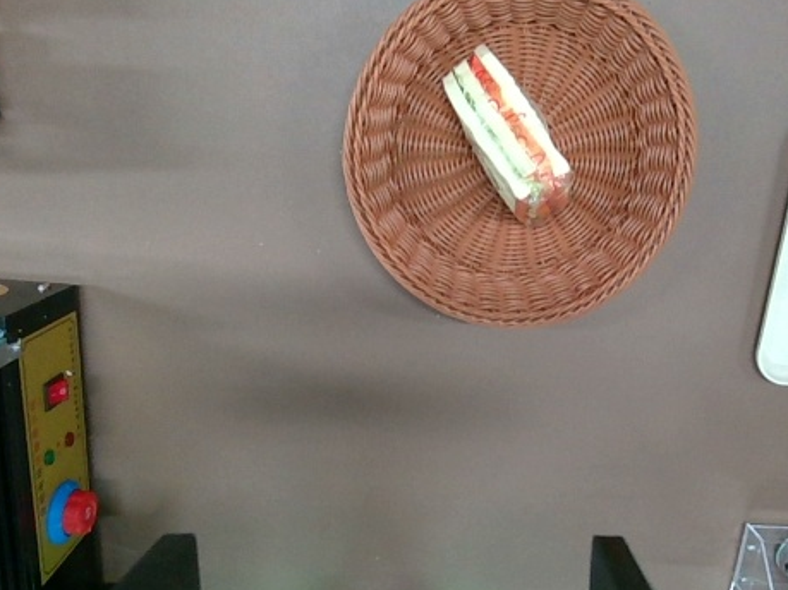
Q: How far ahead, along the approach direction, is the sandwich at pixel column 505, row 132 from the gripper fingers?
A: 0.371 metres
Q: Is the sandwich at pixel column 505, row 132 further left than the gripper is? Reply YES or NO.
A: NO
